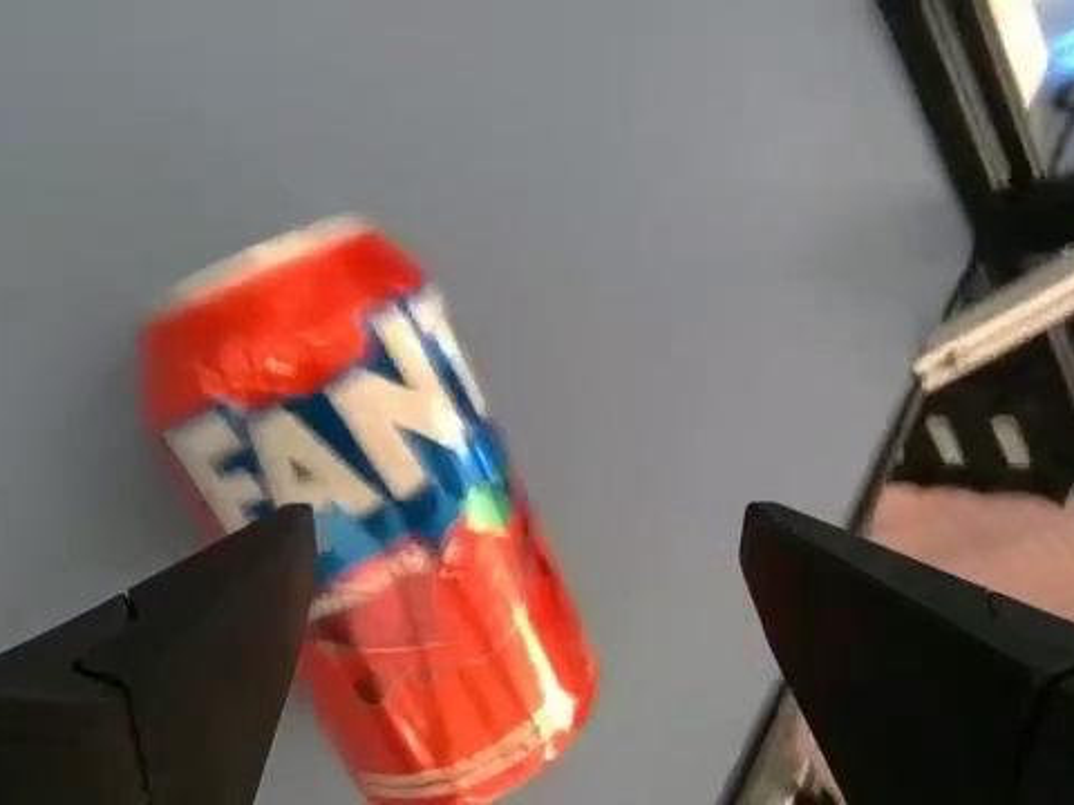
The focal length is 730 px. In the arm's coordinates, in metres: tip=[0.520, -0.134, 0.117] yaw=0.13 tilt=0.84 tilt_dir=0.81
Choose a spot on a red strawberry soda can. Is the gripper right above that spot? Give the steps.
Red strawberry soda can: pixel (314, 403)
Going straight down, the gripper lands at: (370, 532)
Error right in the image ~ -0.012 m
Error up in the image ~ 0.024 m
Image right, in the arm's axes = (cos(yaw), sin(yaw)) = (cos(0.13), sin(0.13)) = (0.992, 0.130)
Image up, in the arm's axes = (-sin(yaw), cos(yaw)) = (-0.130, 0.992)
Move = error right * image right + error up * image up = -0.012 * (0.992, 0.130) + 0.024 * (-0.130, 0.992) = (-0.015, 0.022) m
Target = tip + move = (0.520, -0.134) + (-0.015, 0.022) = (0.505, -0.112) m
Distance to move = sqrt((-0.015)**2 + 0.022**2) = 0.027 m
Lined up (within 0.02 m)? 0.027 >= 0.02, so no
